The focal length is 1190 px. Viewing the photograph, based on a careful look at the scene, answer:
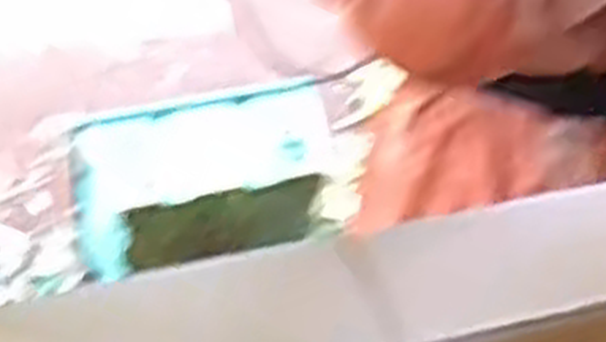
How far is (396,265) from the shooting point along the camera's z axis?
68.0cm

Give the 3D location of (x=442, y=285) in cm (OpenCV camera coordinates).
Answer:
(7.7, 6.4, 67.0)

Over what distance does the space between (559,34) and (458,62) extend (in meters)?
0.069

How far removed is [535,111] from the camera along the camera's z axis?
3.179ft

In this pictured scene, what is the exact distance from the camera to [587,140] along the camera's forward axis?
3.156 ft

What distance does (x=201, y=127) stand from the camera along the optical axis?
2266 mm

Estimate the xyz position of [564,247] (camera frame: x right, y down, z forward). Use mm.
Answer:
(146, 43, 681)

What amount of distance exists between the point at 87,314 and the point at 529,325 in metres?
0.243

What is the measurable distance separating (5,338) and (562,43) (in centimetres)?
39.8

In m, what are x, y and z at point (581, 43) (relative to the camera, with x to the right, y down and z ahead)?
(0.180, -0.083, 0.787)

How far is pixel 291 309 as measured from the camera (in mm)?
672

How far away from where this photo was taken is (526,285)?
0.659 metres

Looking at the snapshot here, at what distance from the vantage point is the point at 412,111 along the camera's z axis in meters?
1.054

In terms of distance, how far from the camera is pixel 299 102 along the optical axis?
2303 millimetres

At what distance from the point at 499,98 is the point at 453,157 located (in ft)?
0.226

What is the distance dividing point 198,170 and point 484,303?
1.614 metres

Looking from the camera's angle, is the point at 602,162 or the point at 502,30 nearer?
the point at 502,30

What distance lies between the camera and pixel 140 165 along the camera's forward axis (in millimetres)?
2245

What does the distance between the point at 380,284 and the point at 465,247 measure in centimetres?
5.3
